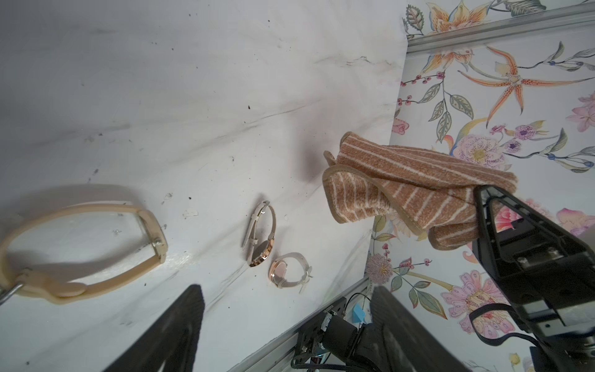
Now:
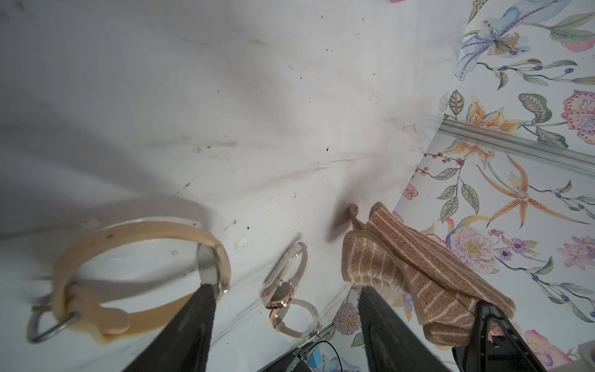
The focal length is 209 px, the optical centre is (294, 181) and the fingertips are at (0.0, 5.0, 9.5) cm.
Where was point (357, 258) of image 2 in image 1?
[341, 196]
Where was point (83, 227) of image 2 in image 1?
[9, 222]
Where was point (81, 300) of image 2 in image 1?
[29, 275]
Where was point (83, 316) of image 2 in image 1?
[28, 283]
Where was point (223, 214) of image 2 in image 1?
[152, 190]
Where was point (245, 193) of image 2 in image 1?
[166, 166]
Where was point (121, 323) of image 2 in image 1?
[75, 288]
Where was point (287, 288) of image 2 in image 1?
[265, 244]
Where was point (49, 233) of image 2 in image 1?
out of view
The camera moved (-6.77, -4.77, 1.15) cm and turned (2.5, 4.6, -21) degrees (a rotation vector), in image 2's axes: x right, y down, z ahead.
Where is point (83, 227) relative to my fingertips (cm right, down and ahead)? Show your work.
Same point in image 1: (9, 222)
Lens distortion: small
Corrected for the turn = (9, 222) rotated by (-2.5, -4.6, 21) degrees = (-41, 115)
Parallax in x = -41 - 83 = -124 px
Pixels from centre = -41 - 294 = -335 px
Depth = (focal length · move right - pixels from centre · move ahead) / parallax = (209 · (-6.77) - (-335) · 1.15) / (-124) = (-1414.93 - (-385.25)) / (-124) = -1029.68 / (-124) = 8.3 cm
Right of the camera = (x - centre x) · depth / focal length = (83 - 294) · 8.3 / 209 = -8.4 cm
Down from the camera = (y - centre y) · depth / focal length = (227 - 181) · 8.3 / 209 = 1.8 cm
Offset = (right, down, depth) - fingertips = (-8.4, 1.8, 8.3) - (0.0, 5.0, 9.5) = (-8.4, -3.2, -1.2) cm
Would the fingertips close on that exact spot? no
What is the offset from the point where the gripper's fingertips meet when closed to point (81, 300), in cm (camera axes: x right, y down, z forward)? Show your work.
Same point in image 1: (29, 275)
Lens distortion: small
Corrected for the turn = (29, 275) rotated by (-2.5, -4.6, 21) degrees = (-44, 179)
Parallax in x = -44 - 81 = -125 px
Pixels from centre = -44 - 294 = -338 px
Depth = (focal length · move right - pixels from centre · move ahead) / parallax = (209 · (-6.77) - (-338) · 1.15) / (-125) = (-1414.93 - (-388.7)) / (-125) = -1026.23 / (-125) = 8.2 cm
Right of the camera ≈ -8.4 cm
Down from the camera ≈ 4.4 cm
Offset = (right, down, depth) - fingertips = (-8.4, 4.4, 8.2) - (0.0, 5.0, 9.5) = (-8.4, -0.6, -1.3) cm
Would the fingertips close on that exact spot? no
